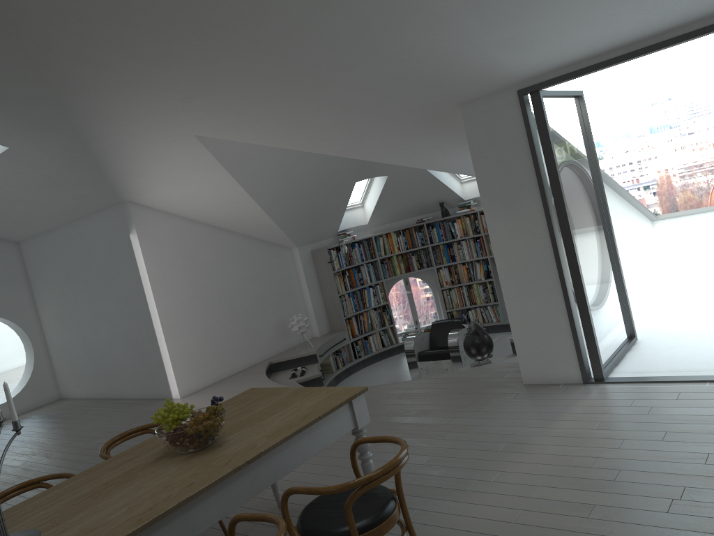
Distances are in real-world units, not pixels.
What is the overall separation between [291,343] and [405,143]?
462cm

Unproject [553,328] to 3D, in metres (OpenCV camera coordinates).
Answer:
(1.61, 0.65, 5.07)

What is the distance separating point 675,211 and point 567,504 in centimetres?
1951

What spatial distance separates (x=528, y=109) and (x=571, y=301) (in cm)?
157

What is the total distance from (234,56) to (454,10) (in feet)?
5.39

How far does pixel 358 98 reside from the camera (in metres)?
5.13

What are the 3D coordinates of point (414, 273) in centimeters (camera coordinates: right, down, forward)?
(97, 40, 1047)

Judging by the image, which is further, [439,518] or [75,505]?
[439,518]

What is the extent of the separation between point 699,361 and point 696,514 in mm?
2230

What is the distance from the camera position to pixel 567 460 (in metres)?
3.77

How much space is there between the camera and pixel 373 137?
5851 millimetres

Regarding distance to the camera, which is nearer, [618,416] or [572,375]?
[618,416]

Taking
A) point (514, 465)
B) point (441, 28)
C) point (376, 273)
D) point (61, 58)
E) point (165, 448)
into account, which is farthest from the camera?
point (376, 273)

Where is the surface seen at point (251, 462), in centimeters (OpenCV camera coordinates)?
(-48, 97, 282)

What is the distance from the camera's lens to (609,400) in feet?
14.9

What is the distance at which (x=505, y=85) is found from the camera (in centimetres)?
489

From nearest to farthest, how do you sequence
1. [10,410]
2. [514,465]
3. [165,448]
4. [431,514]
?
[10,410]
[165,448]
[431,514]
[514,465]

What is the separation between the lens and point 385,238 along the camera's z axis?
10.4 m

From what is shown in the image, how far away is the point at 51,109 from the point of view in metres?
5.46

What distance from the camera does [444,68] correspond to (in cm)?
467

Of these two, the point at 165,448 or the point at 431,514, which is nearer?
the point at 165,448

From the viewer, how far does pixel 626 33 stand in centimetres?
419

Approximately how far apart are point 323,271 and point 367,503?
23.7ft
